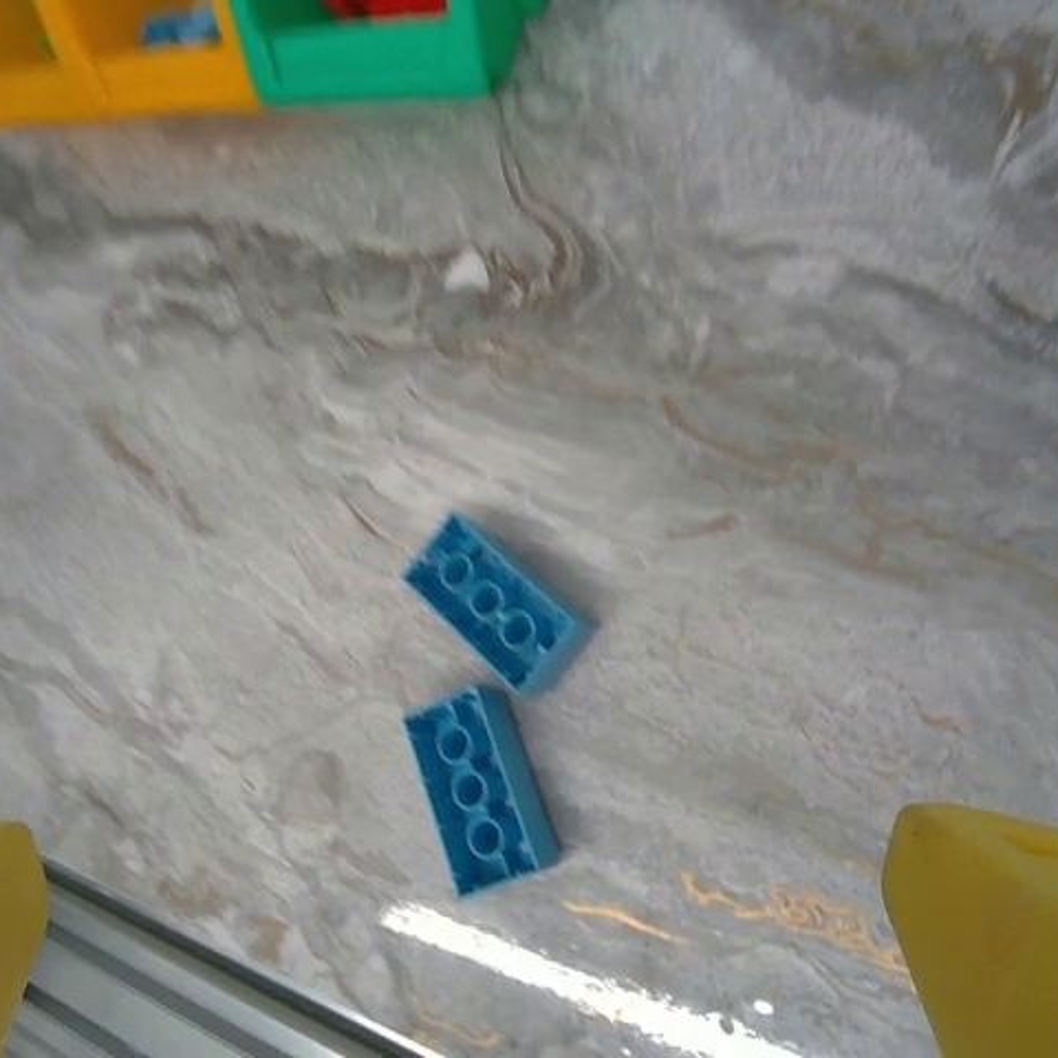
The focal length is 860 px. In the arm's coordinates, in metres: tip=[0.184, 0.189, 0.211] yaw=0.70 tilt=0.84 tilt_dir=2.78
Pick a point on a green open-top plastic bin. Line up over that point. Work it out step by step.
Green open-top plastic bin: at (307, 56)
Spot straight below the gripper: (778, 791)
Offset right in the image ~ -0.150 m
Offset up in the image ~ 0.304 m
Image right, in the arm's axes = (cos(yaw), sin(yaw)) = (cos(0.70), sin(0.70)) = (0.765, 0.644)
Image up, in the arm's axes = (-sin(yaw), cos(yaw)) = (-0.644, 0.765)
Move = offset right * image right + offset up * image up = -0.150 * (0.765, 0.644) + 0.304 * (-0.644, 0.765) = (-0.311, 0.136) m
Target = tip + move = (0.184, 0.189) + (-0.311, 0.136) = (-0.127, 0.325) m
Length of the move = sqrt((-0.311)**2 + 0.136**2) = 0.339 m
Already lined up (within 0.02 m)? 0.339 >= 0.02, so no
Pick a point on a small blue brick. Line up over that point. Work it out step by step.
Small blue brick: at (479, 781)
Spot straight below the gripper: (778, 791)
Offset right in the image ~ -0.095 m
Offset up in the image ~ 0.005 m
Image right, in the arm's axes = (cos(yaw), sin(yaw)) = (cos(0.70), sin(0.70)) = (0.765, 0.644)
Image up, in the arm's axes = (-sin(yaw), cos(yaw)) = (-0.644, 0.765)
Move = offset right * image right + offset up * image up = -0.095 * (0.765, 0.644) + 0.005 * (-0.644, 0.765) = (-0.076, -0.057) m
Target = tip + move = (0.184, 0.189) + (-0.076, -0.057) = (0.108, 0.132) m
Length of the move = sqrt((-0.076)**2 + (-0.057)**2) = 0.095 m
Already lined up (within 0.02 m)? 0.095 >= 0.02, so no
